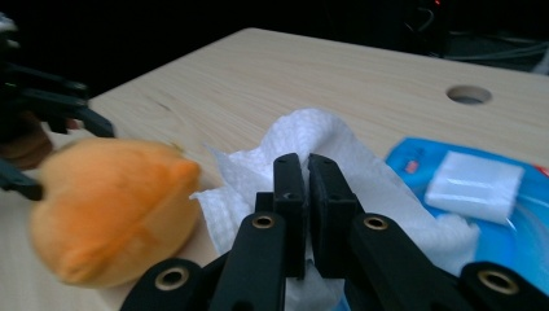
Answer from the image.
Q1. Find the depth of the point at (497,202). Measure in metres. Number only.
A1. 0.144

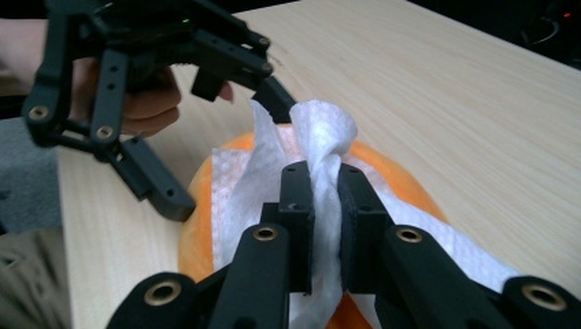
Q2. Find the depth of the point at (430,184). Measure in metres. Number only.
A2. 0.253

